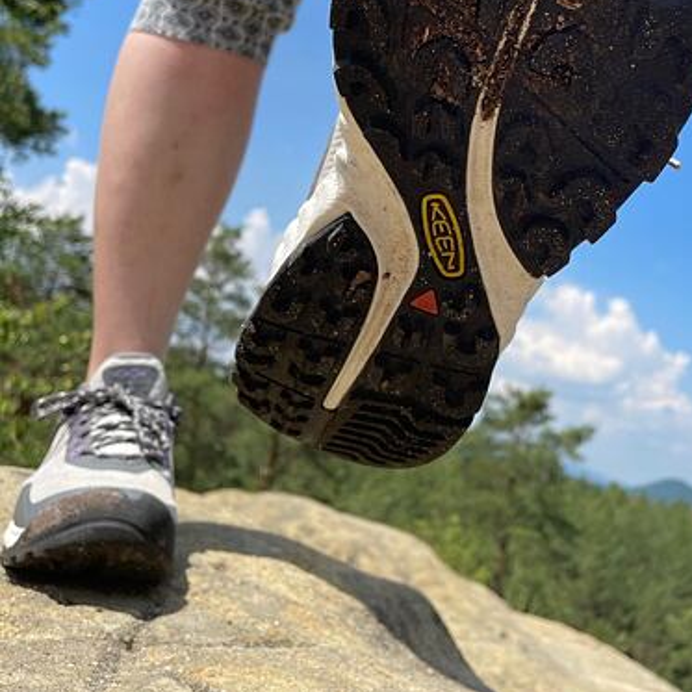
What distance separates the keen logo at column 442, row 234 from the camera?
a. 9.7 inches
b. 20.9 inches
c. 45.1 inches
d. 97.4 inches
b.
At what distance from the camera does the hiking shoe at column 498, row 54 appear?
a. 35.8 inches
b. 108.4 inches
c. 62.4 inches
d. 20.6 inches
d.
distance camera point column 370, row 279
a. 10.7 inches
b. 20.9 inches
b.
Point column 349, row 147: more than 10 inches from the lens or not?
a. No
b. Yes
b.
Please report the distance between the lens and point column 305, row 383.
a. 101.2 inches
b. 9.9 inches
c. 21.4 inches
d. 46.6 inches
c.
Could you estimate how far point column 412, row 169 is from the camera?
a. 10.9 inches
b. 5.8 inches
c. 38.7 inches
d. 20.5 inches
d.
